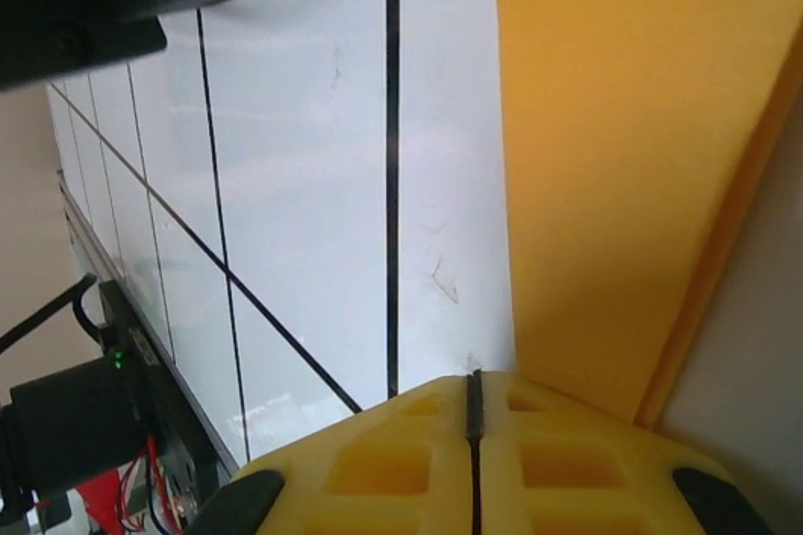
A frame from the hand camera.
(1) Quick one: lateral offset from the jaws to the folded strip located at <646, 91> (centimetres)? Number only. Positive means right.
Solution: +1.7
